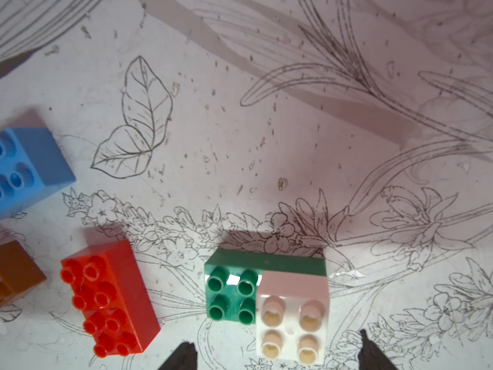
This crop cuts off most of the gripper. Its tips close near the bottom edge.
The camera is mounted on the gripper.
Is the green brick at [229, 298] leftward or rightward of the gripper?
left
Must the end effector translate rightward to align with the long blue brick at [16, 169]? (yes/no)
no
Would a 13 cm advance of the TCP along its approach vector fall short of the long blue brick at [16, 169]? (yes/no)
no
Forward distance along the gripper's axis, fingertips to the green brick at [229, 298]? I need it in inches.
1.4 in
